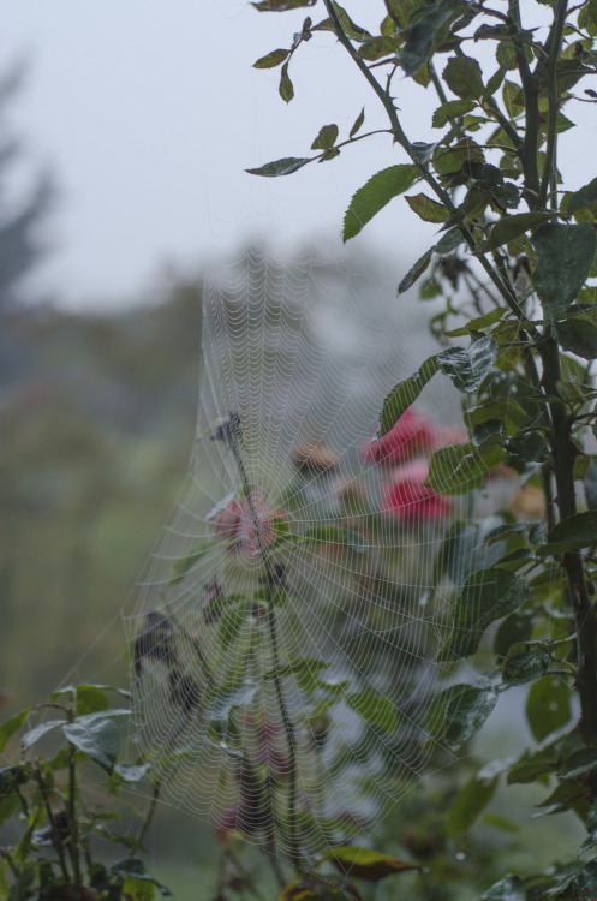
> depth from camera for the wet leaf at [365, 863]
80.2 cm
> Depth reading at the blurred pink flower at [403, 440]?
102.0 cm
> The spot at pixel [308, 339] and the thorny stem at [275, 656]: which of them is farther from the lens?
The spot at pixel [308, 339]
> Determine whether the spot at pixel [167, 638] is located at a distance greater than 150 cm from the camera.
No
> depth of the pink rose blossom at [413, 495]
95.2 cm
